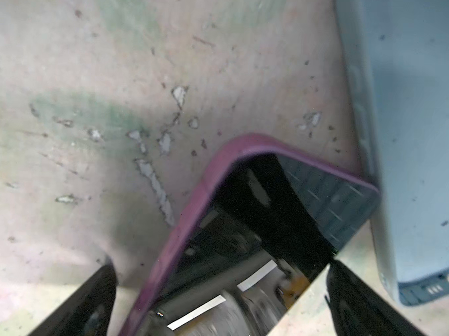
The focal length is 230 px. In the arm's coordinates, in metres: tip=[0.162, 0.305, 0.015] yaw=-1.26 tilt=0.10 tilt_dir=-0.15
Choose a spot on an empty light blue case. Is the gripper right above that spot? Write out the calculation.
Empty light blue case: pixel (445, 127)
Where the gripper would land: (213, 264)
Error right in the image: about 0.088 m
Error up in the image: about 0.056 m
Image right, in the arm's axes = (cos(yaw), sin(yaw)) = (cos(-1.26), sin(-1.26)) = (0.306, -0.952)
Image up, in the arm's axes = (-sin(yaw), cos(yaw)) = (0.952, 0.306)
Move = error right * image right + error up * image up = 0.088 * (0.306, -0.952) + 0.056 * (0.952, 0.306) = (0.080, -0.067) m
Target = tip + move = (0.162, 0.305) + (0.080, -0.067) = (0.242, 0.238) m
Distance to move = sqrt(0.080^2 + (-0.067)^2) = 0.104 m
Lined up (within 0.02 m)? 0.104 >= 0.02, so no
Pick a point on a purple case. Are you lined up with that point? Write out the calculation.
Purple case: pixel (248, 143)
Where the gripper would land: (213, 264)
Error right in the image: about 0.012 m
Error up in the image: about 0.054 m
Image right, in the arm's axes = (cos(yaw), sin(yaw)) = (cos(-1.26), sin(-1.26)) = (0.306, -0.952)
Image up, in the arm's axes = (-sin(yaw), cos(yaw)) = (0.952, 0.306)
Move = error right * image right + error up * image up = 0.012 * (0.306, -0.952) + 0.054 * (0.952, 0.306) = (0.055, 0.005) m
Target = tip + move = (0.162, 0.305) + (0.055, 0.005) = (0.217, 0.310) m
Distance to move = sqrt(0.055^2 + 0.005^2) = 0.055 m
Lined up (within 0.02 m)? 0.055 >= 0.02, so no
